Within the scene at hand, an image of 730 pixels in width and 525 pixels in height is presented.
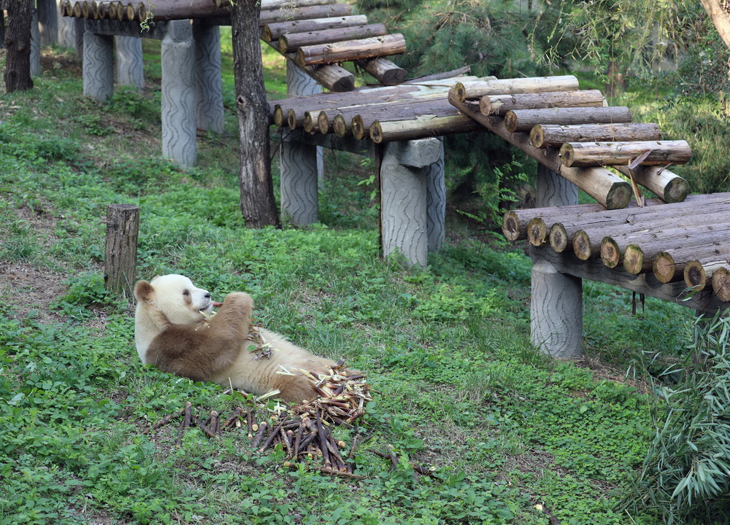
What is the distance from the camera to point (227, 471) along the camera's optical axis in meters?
8.15

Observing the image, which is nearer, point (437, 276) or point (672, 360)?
point (672, 360)

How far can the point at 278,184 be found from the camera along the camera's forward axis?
71.0 ft

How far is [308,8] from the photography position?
66.5ft

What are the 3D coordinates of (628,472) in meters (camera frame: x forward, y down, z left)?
(9.39, 1.36, -1.71)

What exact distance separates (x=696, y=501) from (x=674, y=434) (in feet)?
1.32

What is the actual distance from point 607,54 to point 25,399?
33.8ft

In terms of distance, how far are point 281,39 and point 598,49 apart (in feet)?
20.2

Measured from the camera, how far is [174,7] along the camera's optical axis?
20422 millimetres

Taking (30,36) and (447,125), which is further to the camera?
(30,36)

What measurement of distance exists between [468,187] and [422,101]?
5544 mm

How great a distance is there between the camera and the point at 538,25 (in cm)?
2048

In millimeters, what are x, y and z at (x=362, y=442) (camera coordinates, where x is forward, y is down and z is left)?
(9094, 1133, 16)

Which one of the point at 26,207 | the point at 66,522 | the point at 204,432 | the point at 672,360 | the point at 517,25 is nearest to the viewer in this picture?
the point at 66,522

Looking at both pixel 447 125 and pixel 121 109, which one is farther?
pixel 121 109

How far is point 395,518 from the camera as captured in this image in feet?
25.4

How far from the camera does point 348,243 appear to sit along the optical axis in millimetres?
16156

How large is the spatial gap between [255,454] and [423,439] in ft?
5.33

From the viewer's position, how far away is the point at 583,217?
1195cm

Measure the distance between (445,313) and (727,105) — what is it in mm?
9004

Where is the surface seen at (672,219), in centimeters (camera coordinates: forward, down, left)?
(1153, -34, -245)

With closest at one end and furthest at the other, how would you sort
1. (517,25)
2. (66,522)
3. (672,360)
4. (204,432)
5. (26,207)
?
(66,522)
(204,432)
(672,360)
(26,207)
(517,25)

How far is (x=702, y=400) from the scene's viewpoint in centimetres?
816
